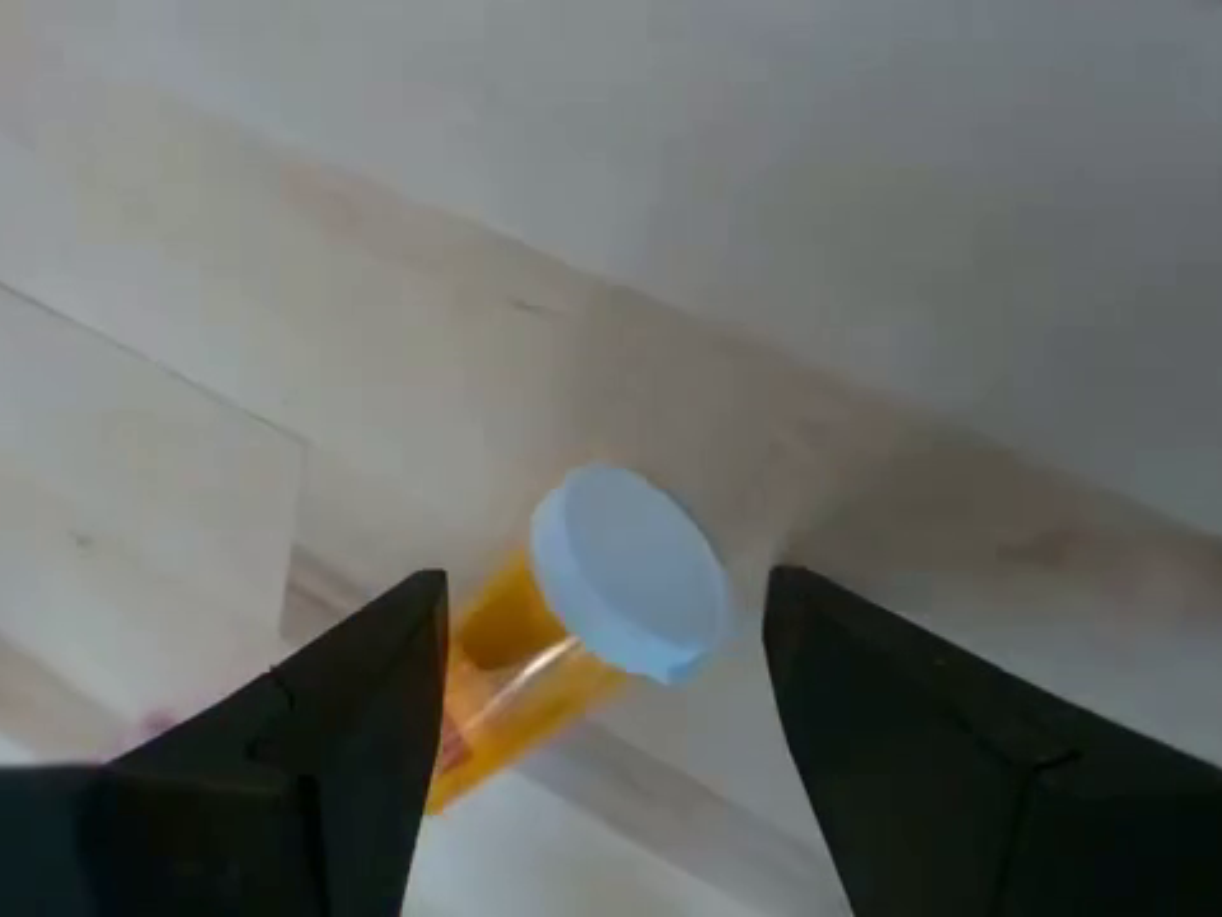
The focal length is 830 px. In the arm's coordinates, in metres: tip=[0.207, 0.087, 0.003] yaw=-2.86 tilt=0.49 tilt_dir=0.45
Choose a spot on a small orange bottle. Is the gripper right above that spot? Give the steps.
Small orange bottle: at (589, 612)
Spot straight below the gripper: (615, 607)
Offset right in the picture ≈ -0.001 m
Offset up in the picture ≈ 0.002 m
Picture right, in the arm's axes = (cos(yaw), sin(yaw)) = (cos(-2.86), sin(-2.86)) = (-0.961, -0.278)
Picture up, in the arm's axes = (-sin(yaw), cos(yaw)) = (0.278, -0.961)
Move = offset right × picture right + offset up × picture up = -0.001 × (-0.961, -0.278) + 0.002 × (0.278, -0.961) = (0.002, -0.002) m
New position = tip + move = (0.207, 0.087) + (0.002, -0.002) = (0.209, 0.085) m
Length of the move = √(0.002² + (-0.002)²) = 0.003 m
Lined up (within 0.02 m)? 0.003 < 0.02, so yes
